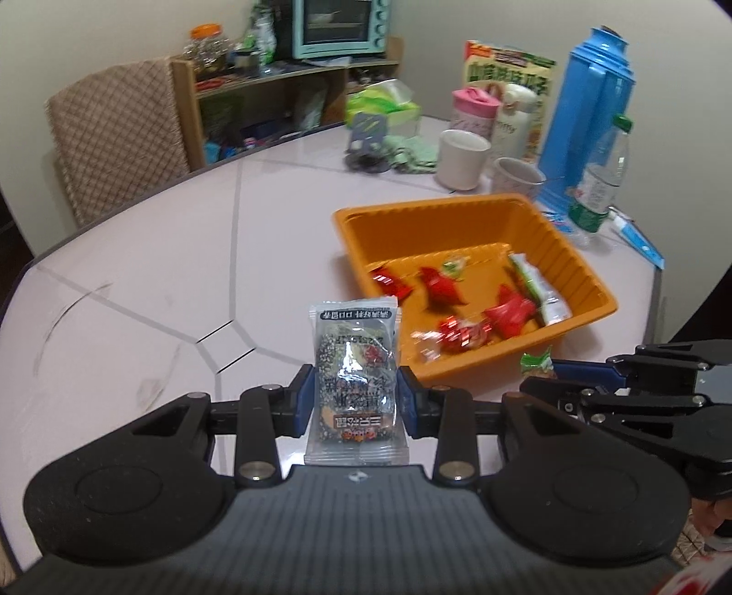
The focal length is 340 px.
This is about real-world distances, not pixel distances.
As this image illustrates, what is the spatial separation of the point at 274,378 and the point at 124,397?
0.525 feet

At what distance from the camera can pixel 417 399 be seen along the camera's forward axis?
4.01 inches

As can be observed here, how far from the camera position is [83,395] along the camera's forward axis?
0.260 m

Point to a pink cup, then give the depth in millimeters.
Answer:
[474, 110], 532 millimeters

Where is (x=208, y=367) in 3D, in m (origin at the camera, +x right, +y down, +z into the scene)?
(-0.145, 0.076, 0.304)

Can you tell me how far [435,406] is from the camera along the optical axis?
9.8 centimetres

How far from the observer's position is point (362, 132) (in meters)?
0.538

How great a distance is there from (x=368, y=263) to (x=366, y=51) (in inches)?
47.75

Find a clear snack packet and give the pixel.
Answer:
[353, 380]

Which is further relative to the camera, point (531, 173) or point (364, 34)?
point (364, 34)

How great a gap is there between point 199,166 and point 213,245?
28.47 inches

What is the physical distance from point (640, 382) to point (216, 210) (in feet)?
1.755

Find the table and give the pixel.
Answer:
(137, 275)

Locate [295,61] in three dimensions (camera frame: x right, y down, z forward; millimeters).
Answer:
(-229, -835, 1039)

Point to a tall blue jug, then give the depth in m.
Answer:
(590, 119), 0.383 m

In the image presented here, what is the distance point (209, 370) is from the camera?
0.302 metres

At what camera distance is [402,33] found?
1125mm

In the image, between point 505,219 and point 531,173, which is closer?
point 505,219

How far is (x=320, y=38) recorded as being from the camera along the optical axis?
3.310 feet

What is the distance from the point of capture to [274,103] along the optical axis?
1334 millimetres

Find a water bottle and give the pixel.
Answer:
(604, 179)

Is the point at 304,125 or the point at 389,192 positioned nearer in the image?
the point at 389,192
